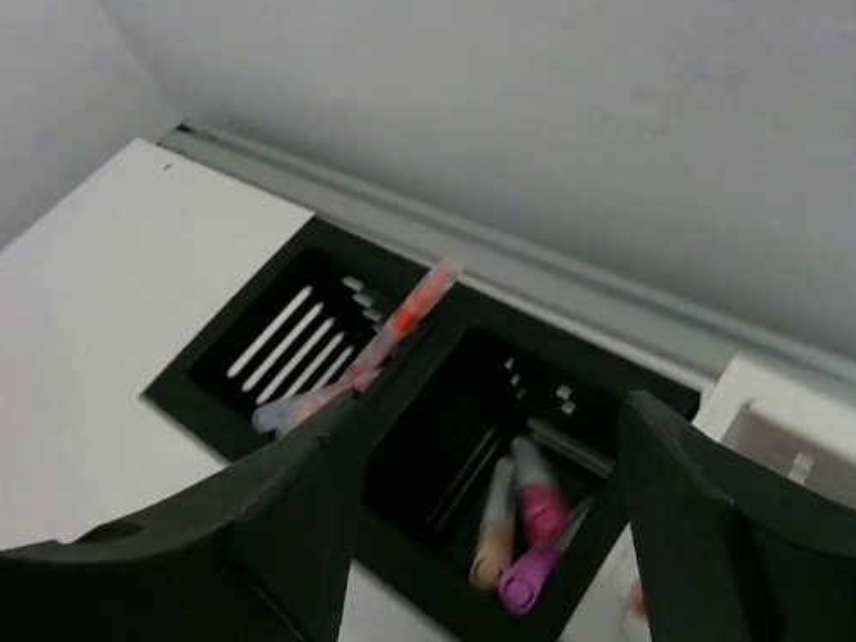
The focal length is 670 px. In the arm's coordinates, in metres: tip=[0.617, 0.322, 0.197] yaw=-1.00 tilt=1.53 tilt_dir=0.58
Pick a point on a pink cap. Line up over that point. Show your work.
Pink cap: pixel (521, 583)
Where the gripper would land: (544, 535)
Gap right in the picture ≈ -0.006 m
Gap up in the picture ≈ -0.017 m
Picture right, in the arm's axes = (cos(yaw), sin(yaw)) = (cos(-1.00), sin(-1.00)) = (0.540, -0.841)
Picture up, in the arm's axes = (-sin(yaw), cos(yaw)) = (0.841, 0.540)
Move = gap right × picture right + gap up × picture up = -0.006 × (0.540, -0.841) + (-0.017) × (0.841, 0.540) = (-0.018, -0.004) m
Goal = tip + move = (0.617, 0.322) + (-0.018, -0.004) = (0.599, 0.318) m
Length of the move = √((-0.018)² + (-0.004)²) = 0.018 m
Lined up before the move (within 0.02 m)? 0.018 < 0.02, so yes
